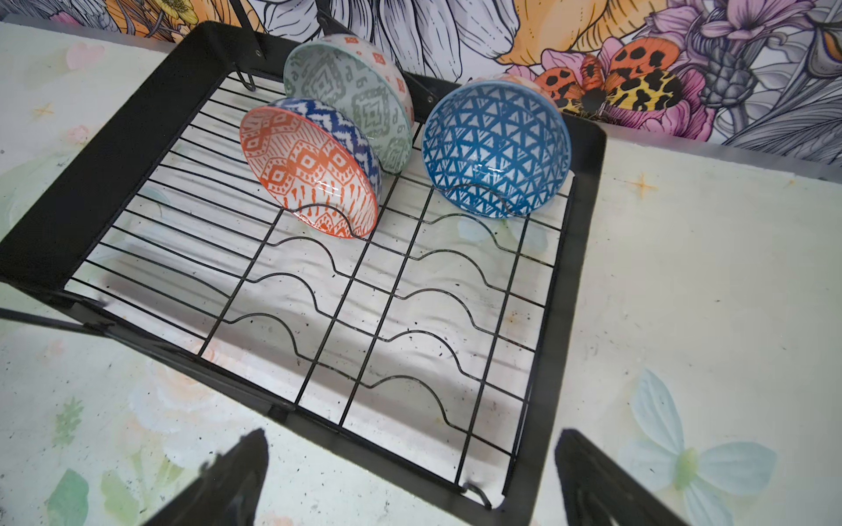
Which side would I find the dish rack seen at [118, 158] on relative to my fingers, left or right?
Aligning the TCP with the dish rack seen at [118, 158] requires a shift to the left.
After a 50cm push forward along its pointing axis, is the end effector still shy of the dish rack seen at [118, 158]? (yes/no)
no
